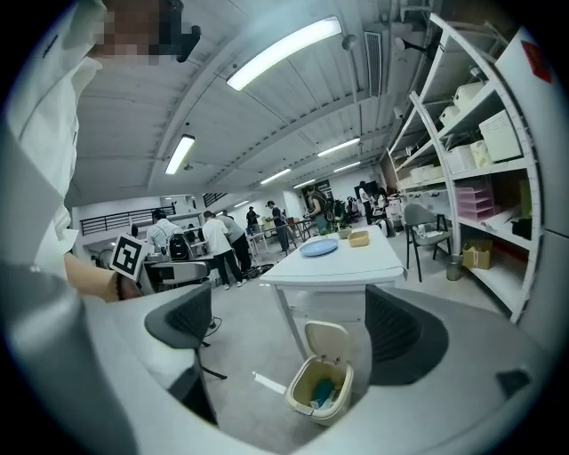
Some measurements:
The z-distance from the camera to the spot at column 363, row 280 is 0.40 metres.
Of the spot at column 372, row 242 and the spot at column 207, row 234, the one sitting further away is the spot at column 207, row 234.
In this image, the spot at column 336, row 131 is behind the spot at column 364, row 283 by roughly 2.70 metres.
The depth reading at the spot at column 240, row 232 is 2.96 metres.
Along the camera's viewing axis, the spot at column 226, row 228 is 2.47 metres out.
